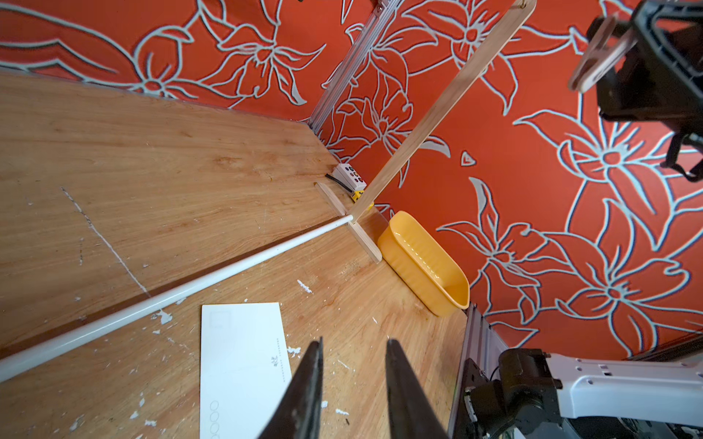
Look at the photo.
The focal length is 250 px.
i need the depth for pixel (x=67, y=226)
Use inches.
9.7 in
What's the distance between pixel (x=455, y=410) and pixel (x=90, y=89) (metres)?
0.740 m
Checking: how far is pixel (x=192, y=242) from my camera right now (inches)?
12.4 in
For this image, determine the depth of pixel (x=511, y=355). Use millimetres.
405 mm
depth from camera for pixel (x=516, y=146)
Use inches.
23.6 in
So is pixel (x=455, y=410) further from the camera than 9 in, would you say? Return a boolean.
true
